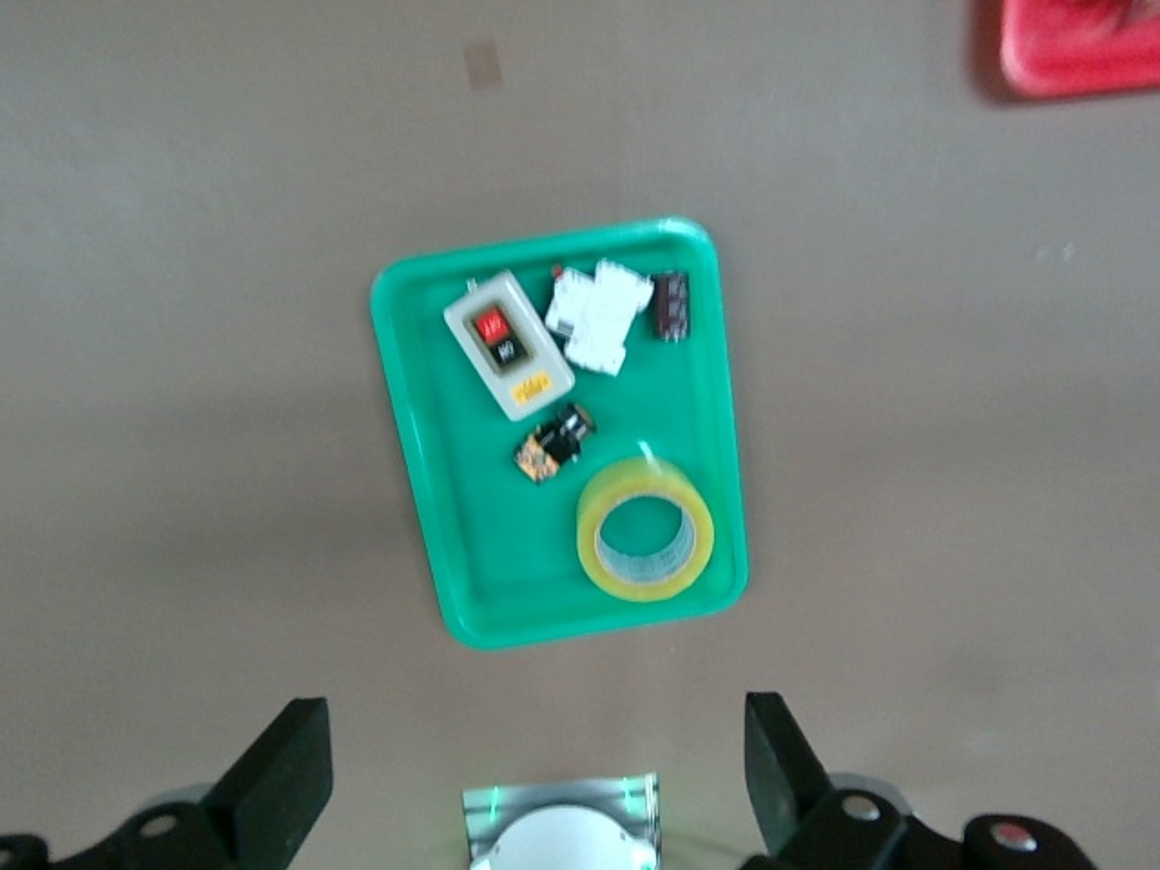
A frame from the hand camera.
Would a positive result for the width of the smooth green plastic tray near [513, 588] minus the width of the tape indicate a calculation mistake? Answer: No.
Which sideways nudge to the tape is the risky one with the red button near [490, 325] nearby, left or right from the camera's view? Answer: Left.
If a flashlight at the red button near [490, 325] were aimed straight at the tape, which way across the photo would its beam point, left or right? Answer: Right.
Suppose a haze effect is added that grows stronger toward the top of the picture; which of the red button near [490, 325] or the tape looks hazier? Answer: The red button.
If the length of the smooth green plastic tray near [513, 588] is found by multiplying the length of the tape by some factor, would a factor bigger than 1 be wrong? Answer: No.
